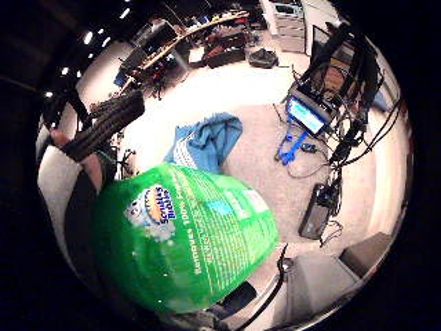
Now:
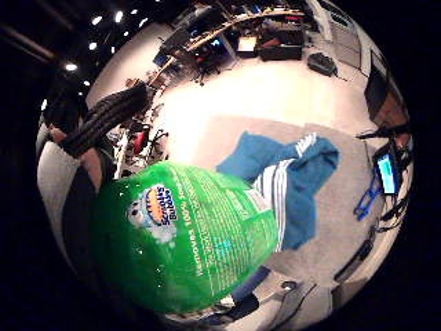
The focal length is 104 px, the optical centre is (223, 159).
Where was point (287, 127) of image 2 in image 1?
[203, 112]
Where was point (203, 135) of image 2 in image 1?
[154, 138]
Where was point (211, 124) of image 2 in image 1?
[159, 128]
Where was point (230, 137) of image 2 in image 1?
[170, 132]
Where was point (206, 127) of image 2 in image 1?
[156, 131]
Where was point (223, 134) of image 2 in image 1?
[166, 131]
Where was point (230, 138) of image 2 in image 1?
[170, 132]
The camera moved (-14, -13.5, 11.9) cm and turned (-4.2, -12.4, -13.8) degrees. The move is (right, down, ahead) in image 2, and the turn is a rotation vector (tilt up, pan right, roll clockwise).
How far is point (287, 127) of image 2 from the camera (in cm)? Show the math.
Match in image 1: (203, 112)
Lens distortion: too large to triangulate
Depth ≈ 28.3 cm
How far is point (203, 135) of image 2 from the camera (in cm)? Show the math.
Match in image 1: (154, 138)
Lens distortion: too large to triangulate
Depth ≈ 46.3 cm
